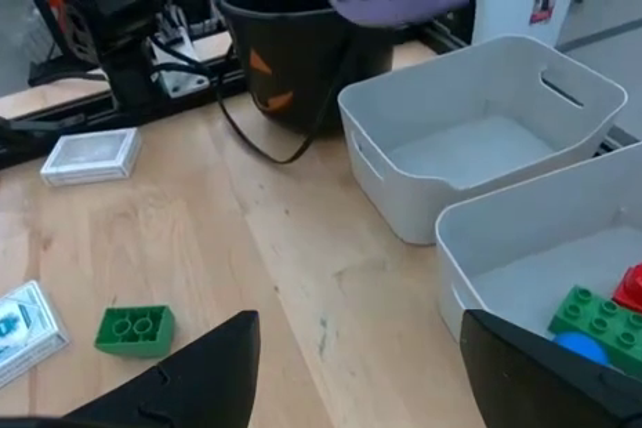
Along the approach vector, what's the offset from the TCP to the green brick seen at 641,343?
13.4 cm
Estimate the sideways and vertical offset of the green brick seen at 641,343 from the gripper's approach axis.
right by 18.6 cm / down by 9.0 cm
